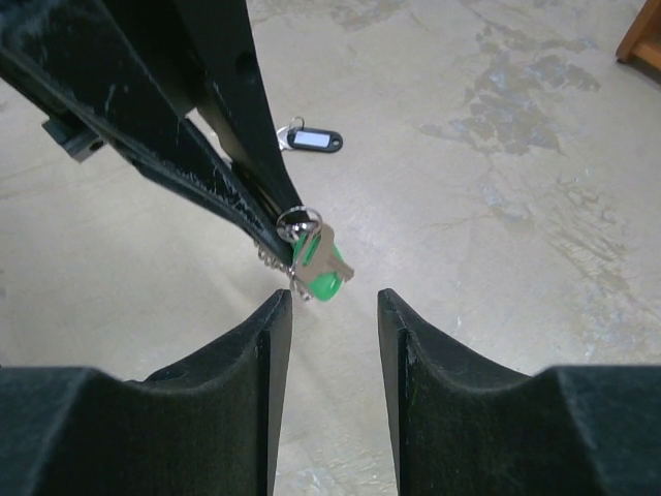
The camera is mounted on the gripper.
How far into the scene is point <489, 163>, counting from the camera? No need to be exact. 13 in
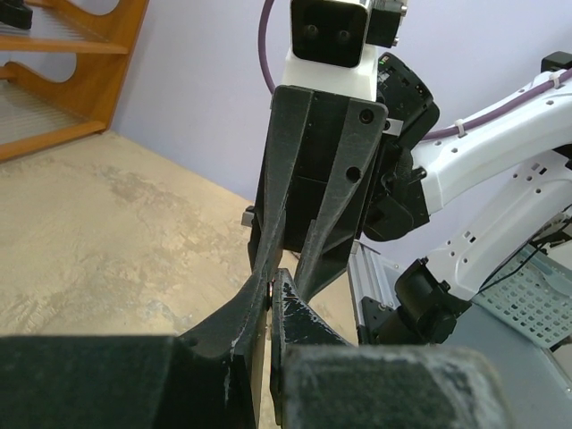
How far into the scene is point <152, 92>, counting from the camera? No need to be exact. 25 in
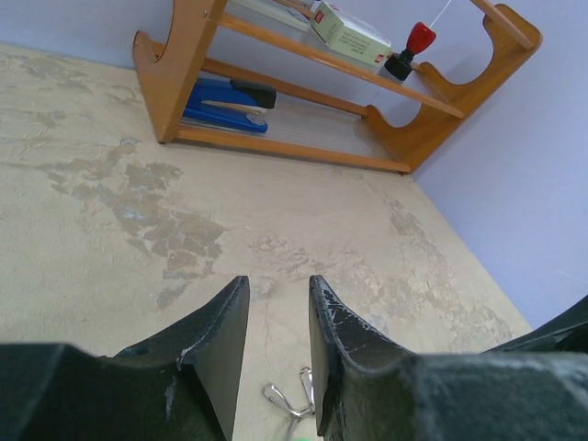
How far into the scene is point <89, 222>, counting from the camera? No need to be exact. 12 in
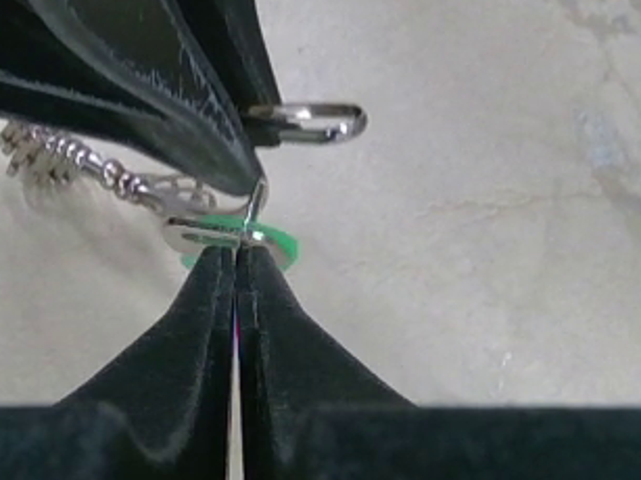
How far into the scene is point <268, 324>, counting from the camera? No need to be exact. 4 in
